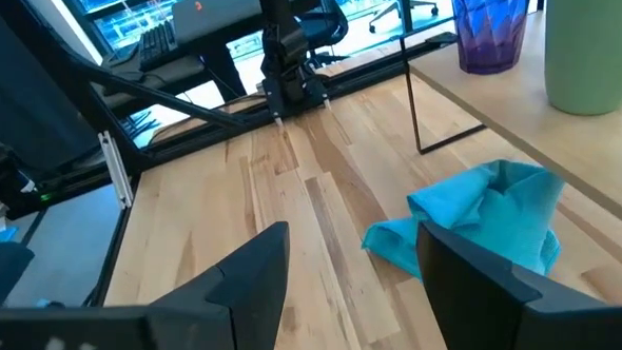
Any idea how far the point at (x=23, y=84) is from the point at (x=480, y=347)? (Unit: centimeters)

337.6 centimeters

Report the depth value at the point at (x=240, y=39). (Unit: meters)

1.025 meters

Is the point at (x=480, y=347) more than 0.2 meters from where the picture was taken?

No

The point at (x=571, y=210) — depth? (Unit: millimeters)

384 millimeters

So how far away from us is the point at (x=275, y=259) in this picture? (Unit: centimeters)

8.5 centimeters

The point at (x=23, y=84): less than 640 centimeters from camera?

Yes

